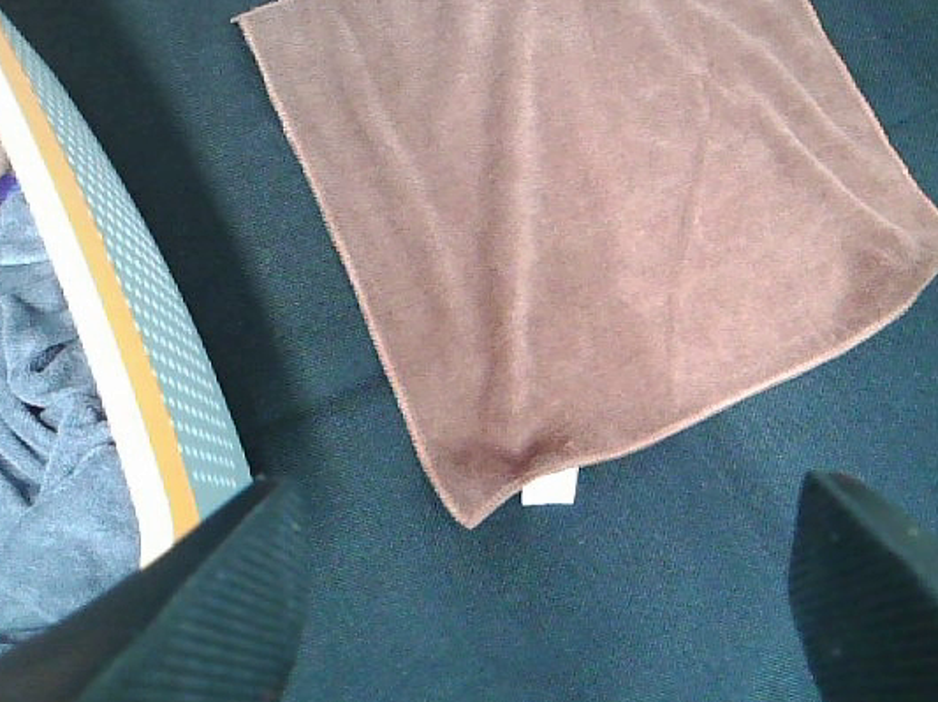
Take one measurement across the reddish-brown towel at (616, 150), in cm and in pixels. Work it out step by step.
Real span: about 32.7 cm
Edge pixels: (350, 274), (834, 49)
Span in the image = sqrt((834 - 350)^2 + (274 - 49)^2) = 534 px
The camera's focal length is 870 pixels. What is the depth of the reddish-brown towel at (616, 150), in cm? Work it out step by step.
Distance = focal length * real span / span in the image = 870 * 32.7 / 534 = 53.3 cm
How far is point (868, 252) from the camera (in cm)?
51.3
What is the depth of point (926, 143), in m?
0.534
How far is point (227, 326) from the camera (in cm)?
47.6
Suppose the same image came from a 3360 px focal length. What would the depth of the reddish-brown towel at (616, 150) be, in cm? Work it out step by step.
Distance = focal length * real span / span in the image = 3360 * 32.7 / 534 = 205.8 cm
